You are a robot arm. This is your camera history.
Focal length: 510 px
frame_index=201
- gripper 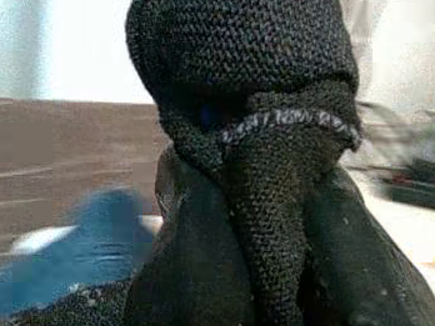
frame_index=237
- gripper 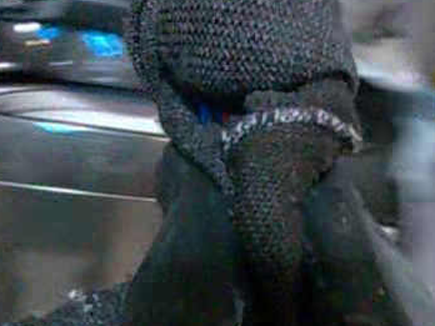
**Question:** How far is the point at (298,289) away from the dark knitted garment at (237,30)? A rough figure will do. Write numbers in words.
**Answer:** four centimetres

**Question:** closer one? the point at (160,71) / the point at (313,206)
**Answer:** the point at (313,206)

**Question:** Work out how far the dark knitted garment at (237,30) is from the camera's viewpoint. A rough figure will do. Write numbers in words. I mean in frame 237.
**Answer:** seven centimetres

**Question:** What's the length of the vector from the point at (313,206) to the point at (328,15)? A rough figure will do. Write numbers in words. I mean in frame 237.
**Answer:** three centimetres

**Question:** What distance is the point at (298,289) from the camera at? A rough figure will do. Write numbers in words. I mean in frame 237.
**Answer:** six centimetres

